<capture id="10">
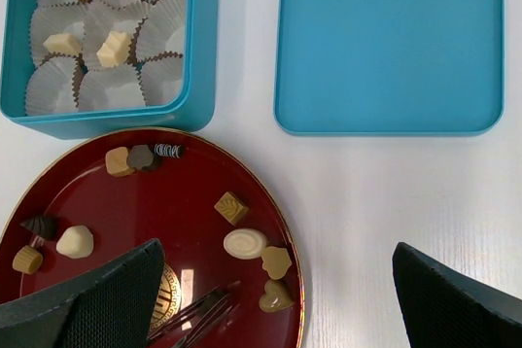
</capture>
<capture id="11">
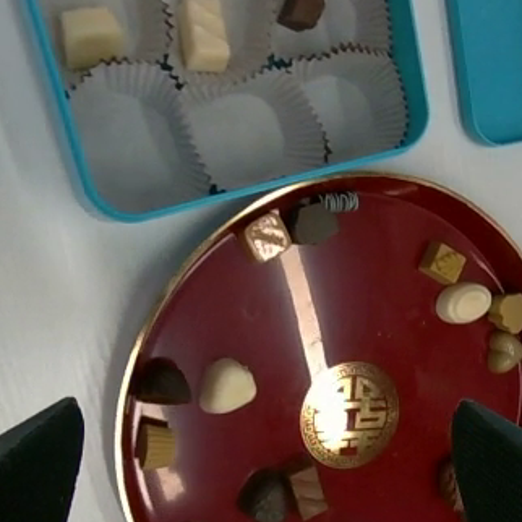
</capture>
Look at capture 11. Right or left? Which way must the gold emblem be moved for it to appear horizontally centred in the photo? left
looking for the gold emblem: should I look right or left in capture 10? left
